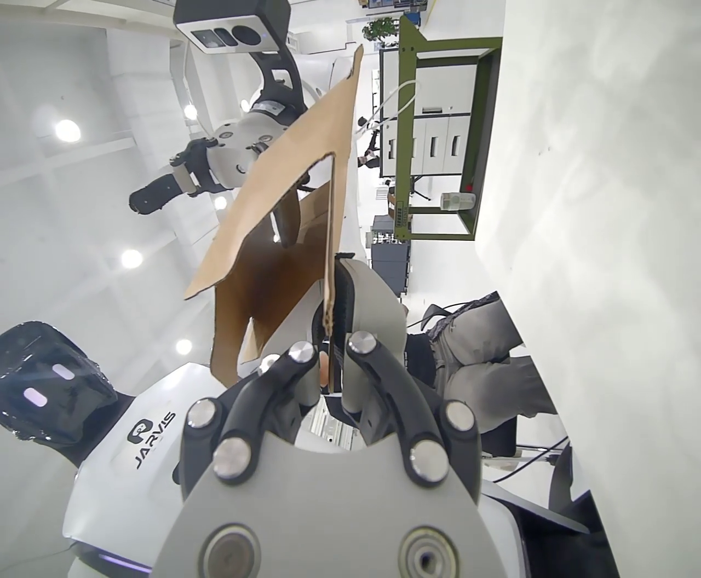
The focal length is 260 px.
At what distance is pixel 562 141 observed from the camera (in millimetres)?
271

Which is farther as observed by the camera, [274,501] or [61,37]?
[61,37]

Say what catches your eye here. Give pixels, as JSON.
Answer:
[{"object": "carton", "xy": [263, 273]}]

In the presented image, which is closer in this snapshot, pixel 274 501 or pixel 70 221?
pixel 274 501

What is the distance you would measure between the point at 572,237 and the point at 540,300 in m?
0.104

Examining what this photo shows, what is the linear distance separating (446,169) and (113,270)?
4078mm

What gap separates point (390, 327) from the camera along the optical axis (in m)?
0.093

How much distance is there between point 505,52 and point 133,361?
4.711 metres

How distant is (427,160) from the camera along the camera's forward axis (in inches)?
66.87

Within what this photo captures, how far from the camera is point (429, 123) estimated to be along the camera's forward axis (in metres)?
1.543

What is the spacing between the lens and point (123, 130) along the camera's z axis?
11.802ft

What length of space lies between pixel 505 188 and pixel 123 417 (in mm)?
709

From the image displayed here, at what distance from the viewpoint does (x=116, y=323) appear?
3.440m

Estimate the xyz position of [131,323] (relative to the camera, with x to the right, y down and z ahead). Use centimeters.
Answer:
(-280.7, 60.4, 359.7)

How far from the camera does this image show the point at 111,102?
3.417 metres

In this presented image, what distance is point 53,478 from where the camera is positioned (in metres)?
2.993

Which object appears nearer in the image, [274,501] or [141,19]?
[274,501]

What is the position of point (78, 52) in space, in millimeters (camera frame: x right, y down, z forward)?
(-3225, -2898, 2983)
